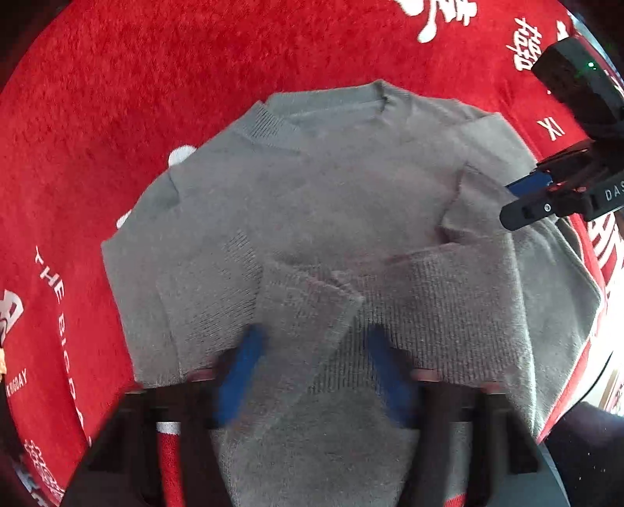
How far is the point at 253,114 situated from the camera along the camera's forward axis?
0.182m

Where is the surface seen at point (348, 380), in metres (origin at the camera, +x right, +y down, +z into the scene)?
(0.019, 0.063, 0.121)

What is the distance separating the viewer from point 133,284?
15.3 centimetres

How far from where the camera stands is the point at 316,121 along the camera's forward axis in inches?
7.71

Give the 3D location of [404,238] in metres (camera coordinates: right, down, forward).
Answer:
(0.062, -0.018, 0.155)

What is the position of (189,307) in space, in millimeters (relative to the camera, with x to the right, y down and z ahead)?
(-83, 28, 145)

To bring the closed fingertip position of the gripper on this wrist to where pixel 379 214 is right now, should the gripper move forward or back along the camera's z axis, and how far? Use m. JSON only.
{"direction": "forward", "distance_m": 0.032}

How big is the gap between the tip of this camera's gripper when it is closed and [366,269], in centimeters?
4.6

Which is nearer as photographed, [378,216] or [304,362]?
[304,362]

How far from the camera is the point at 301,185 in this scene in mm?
172

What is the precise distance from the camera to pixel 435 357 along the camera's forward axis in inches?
3.89

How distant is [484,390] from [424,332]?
0.153 ft

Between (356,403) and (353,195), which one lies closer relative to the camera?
(356,403)

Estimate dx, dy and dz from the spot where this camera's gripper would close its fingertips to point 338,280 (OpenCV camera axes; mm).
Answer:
(15, -26, 9)

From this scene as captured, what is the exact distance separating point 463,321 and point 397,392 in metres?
0.057

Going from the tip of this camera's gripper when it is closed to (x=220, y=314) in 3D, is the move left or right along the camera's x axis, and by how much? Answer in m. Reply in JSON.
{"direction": "left", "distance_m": 0.059}

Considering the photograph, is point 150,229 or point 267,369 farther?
point 150,229

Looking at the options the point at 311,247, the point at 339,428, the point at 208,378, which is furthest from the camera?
the point at 311,247

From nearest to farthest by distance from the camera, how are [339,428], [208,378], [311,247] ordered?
[208,378]
[339,428]
[311,247]

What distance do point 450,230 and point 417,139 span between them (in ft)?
0.338

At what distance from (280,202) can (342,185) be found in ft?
0.156

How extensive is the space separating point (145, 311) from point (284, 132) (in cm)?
18.7

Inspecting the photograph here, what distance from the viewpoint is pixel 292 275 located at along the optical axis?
0.139m

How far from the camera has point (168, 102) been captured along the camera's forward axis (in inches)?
5.67

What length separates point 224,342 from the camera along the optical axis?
13.6 cm

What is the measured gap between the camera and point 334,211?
6.48 inches

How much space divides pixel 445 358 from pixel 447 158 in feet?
0.576
